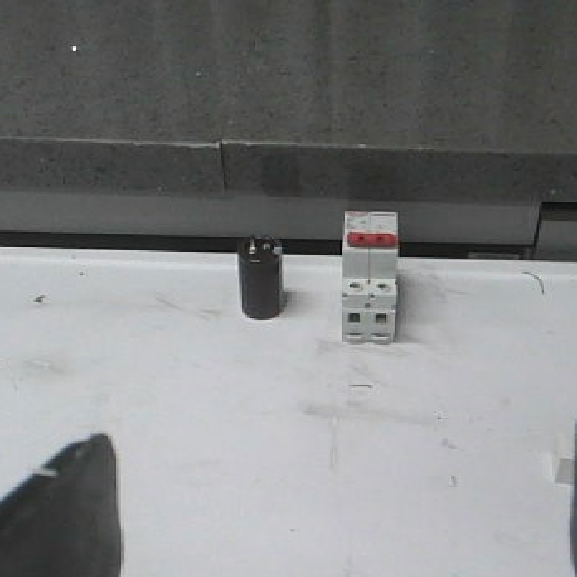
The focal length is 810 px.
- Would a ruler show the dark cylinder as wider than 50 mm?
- no
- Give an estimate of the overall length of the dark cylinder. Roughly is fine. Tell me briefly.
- Tip to tip, the dark cylinder measures about 57 mm.
